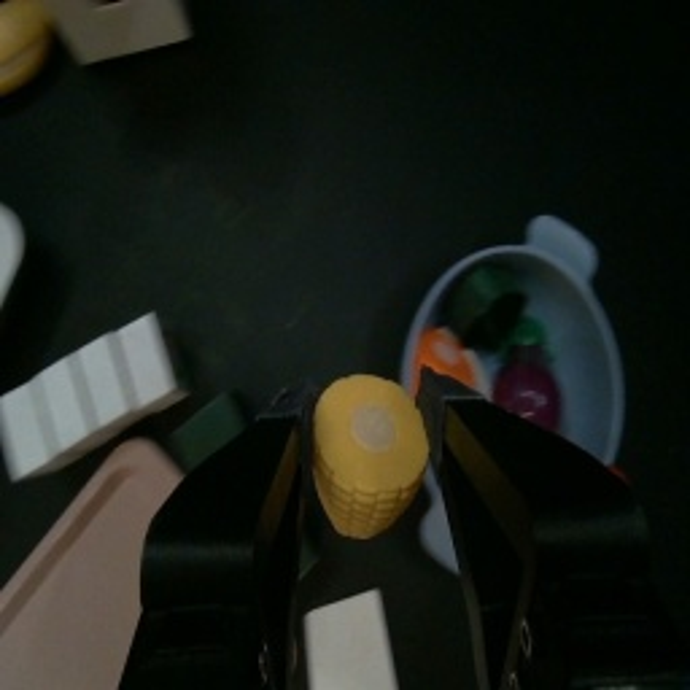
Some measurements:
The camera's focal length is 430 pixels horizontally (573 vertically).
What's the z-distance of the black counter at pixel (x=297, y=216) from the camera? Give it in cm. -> 28.0 cm
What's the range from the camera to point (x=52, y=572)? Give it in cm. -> 25.0 cm
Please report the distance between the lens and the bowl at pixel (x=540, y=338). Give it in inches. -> 10.2 in
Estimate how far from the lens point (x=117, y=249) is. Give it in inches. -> 10.7 in
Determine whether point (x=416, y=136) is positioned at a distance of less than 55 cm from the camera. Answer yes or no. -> yes
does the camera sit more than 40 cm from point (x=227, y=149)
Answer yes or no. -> no
